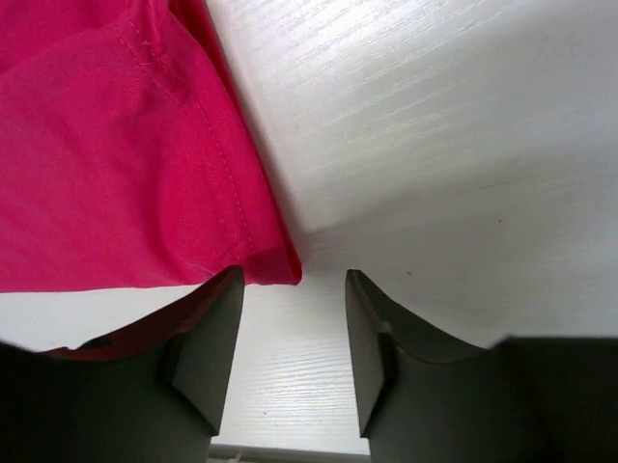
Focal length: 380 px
The image puts pixel (224, 40) at a depth of 0.131m.
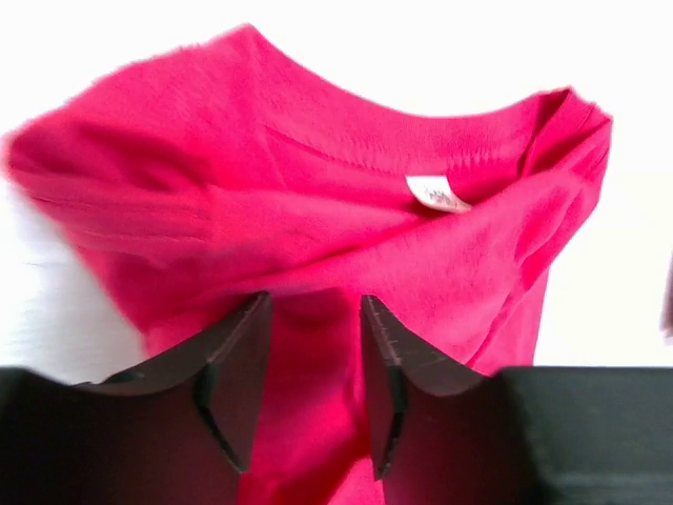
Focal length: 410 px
The image puts pixel (383, 99) at a depth of 0.168m.
